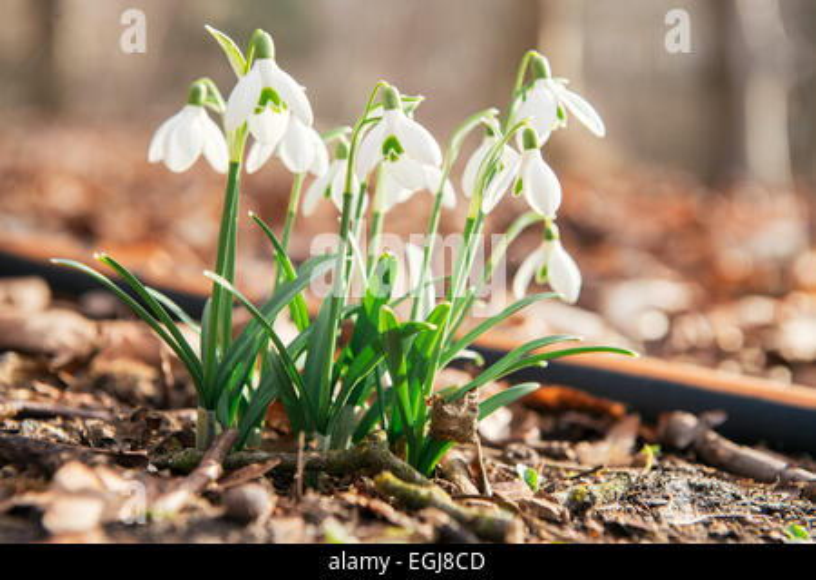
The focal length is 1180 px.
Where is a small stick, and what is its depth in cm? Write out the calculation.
Position in the image: (312, 461)
Edges: (156, 461), (425, 479)
Size in pixels = √((425 - 156)² + (479 - 461)²) = 270 px
Actual size ≈ 6.9 cm
Distance = focal length · actual size / size in pixels = 1180 · 6.9 / 270 = 30.2 cm
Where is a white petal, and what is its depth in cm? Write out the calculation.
Position in the image: (285, 89)
Edges: (262, 58), (312, 122)
Size in pixels = √((312 - 262)² + (122 - 58)²) = 81 px
Actual size ≈ 1.9 cm
Distance = focal length · actual size / size in pixels = 1180 · 1.9 / 81 = 27.7 cm
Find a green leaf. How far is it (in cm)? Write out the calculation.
Position in the image: (271, 334)
Edges: (213, 272), (314, 410)
Size in pixels = √((314 - 213)² + (410 - 272)²) = 171 px
Actual size ≈ 4.4 cm
Distance = focal length · actual size / size in pixels = 1180 · 4.4 / 171 = 30.4 cm
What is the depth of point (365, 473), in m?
0.307
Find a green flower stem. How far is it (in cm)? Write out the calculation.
Position in the image: (218, 292)
Edges: (209, 406), (236, 162)
Size in pixels = √((236 - 209)² + (406 - 162)²) = 245 px
Actual size ≈ 6.4 cm
Distance = focal length · actual size / size in pixels = 1180 · 6.4 / 245 = 30.8 cm
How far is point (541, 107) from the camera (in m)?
0.295
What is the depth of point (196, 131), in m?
0.294
